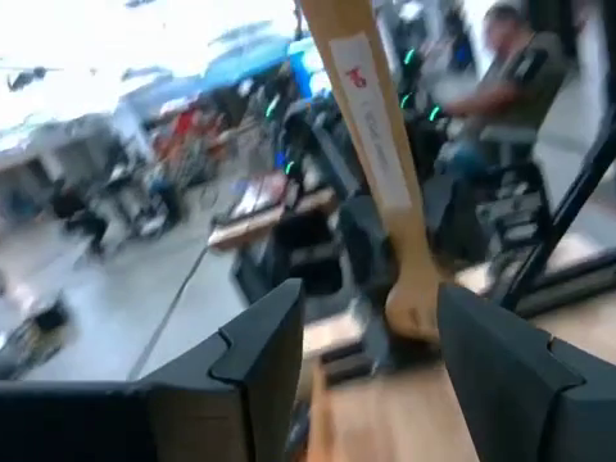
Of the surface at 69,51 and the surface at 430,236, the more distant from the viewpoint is the surface at 69,51.
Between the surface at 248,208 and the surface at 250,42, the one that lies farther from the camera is the surface at 250,42.
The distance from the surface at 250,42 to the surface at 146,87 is 4.4 ft.
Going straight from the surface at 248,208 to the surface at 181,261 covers 9.6 ft.
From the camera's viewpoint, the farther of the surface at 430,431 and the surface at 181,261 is the surface at 181,261.
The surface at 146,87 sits 16.4 ft from the camera.
